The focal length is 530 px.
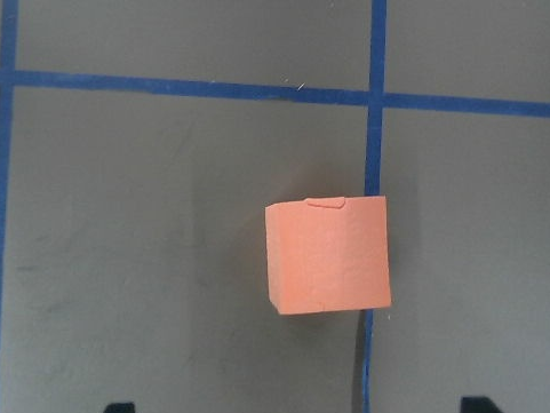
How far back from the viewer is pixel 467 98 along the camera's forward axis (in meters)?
0.35

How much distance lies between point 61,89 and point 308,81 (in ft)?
0.51

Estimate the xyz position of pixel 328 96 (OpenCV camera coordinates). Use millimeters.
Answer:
(34, -70, 345)

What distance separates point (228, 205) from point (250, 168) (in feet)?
0.09

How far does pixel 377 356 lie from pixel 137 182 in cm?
19.1

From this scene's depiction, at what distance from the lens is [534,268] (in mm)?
358

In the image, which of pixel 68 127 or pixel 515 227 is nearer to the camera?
pixel 68 127

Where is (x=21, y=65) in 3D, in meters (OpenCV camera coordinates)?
(-0.157, -0.087, 0.325)

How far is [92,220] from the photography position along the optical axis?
12.92 inches

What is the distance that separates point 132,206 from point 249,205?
0.243ft

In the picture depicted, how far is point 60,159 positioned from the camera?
1.072 feet

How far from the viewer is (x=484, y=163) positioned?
0.35 m

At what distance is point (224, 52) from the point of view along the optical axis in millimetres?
338

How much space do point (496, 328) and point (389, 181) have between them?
0.398 ft

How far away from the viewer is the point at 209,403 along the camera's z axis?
1.097 feet

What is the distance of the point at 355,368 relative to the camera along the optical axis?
0.34 m

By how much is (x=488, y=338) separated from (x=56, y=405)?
11.11 inches

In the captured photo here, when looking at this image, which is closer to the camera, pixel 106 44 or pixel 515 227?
pixel 106 44

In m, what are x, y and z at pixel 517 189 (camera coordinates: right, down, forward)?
(0.160, -0.011, 0.357)

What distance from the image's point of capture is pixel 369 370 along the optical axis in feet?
1.13

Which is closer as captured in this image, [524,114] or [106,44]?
[106,44]
